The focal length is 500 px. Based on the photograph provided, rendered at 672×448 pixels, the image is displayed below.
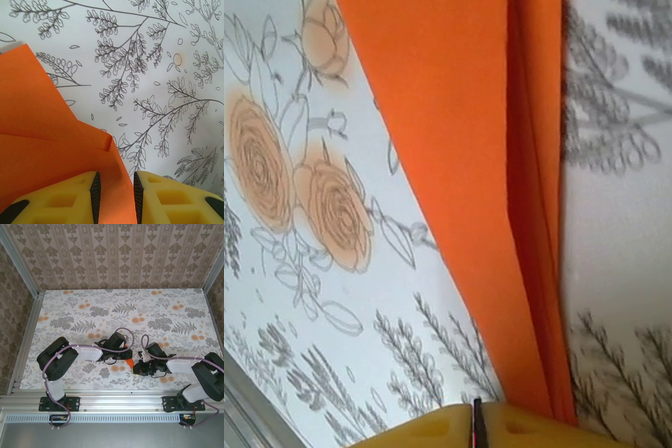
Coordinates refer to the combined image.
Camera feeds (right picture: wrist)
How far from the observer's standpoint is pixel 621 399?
0.227ft

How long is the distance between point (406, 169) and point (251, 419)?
217 mm

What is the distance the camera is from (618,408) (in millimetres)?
70

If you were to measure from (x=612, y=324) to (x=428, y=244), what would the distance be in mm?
39

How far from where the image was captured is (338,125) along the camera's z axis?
0.105 m

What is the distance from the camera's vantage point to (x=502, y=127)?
69mm

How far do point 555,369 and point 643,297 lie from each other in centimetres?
2.1

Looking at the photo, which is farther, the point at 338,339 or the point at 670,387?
the point at 338,339

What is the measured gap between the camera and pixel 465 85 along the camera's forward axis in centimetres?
7.1

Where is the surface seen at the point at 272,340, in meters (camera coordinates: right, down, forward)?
(-0.064, 0.043, 0.184)

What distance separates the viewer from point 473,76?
70mm

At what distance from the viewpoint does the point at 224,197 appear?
0.176m

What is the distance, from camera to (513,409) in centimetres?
8.3

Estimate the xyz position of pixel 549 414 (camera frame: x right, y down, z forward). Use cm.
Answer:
(1.7, 3.1, 7.9)

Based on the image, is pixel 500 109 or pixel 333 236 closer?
pixel 500 109

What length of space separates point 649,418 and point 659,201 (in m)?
0.031

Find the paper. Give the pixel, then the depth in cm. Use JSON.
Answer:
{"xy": [444, 97], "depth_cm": 7.5}

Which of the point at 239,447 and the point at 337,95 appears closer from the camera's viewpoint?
the point at 337,95
